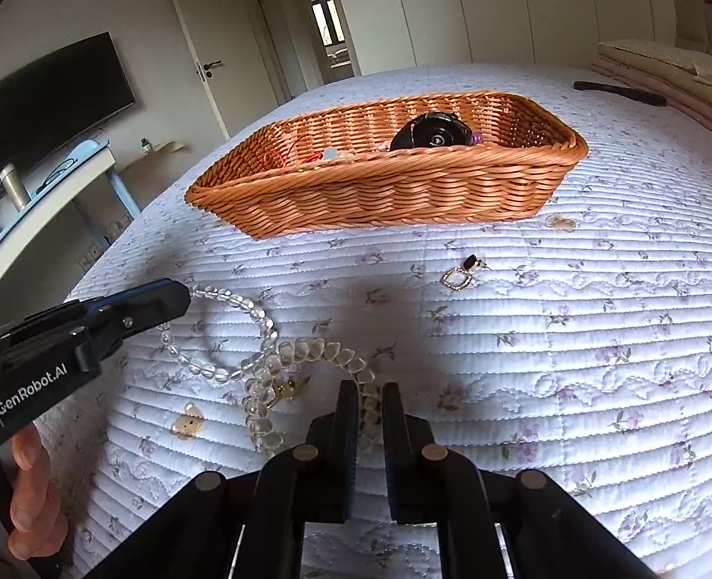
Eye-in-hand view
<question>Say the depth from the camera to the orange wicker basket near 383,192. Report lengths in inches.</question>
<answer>7.8</answer>
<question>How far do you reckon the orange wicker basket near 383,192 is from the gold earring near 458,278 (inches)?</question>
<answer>2.9</answer>
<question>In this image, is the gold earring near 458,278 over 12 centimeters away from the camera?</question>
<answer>yes</answer>
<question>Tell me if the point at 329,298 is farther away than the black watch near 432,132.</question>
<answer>no</answer>
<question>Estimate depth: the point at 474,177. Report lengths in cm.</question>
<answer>17.3</answer>
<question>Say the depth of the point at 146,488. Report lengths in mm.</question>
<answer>116</answer>
